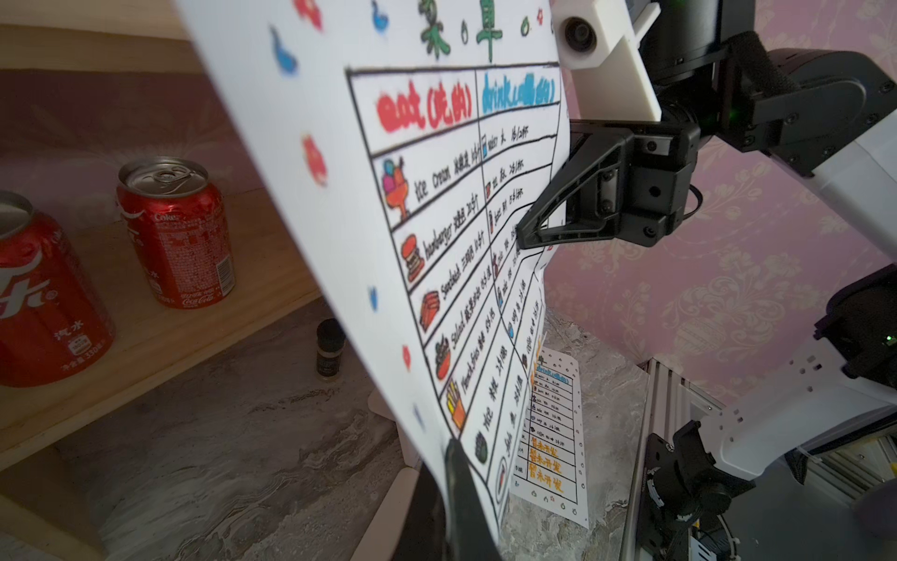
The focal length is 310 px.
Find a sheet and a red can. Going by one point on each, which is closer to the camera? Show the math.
Sheet: at (549, 462), depth ≈ 51.4 cm
Red can: at (169, 201), depth ≈ 22.5 cm
Depths: 22.5 < 51.4
Closer to the camera: red can
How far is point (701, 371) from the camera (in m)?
0.72
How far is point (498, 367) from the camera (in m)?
0.14
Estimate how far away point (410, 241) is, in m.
0.09
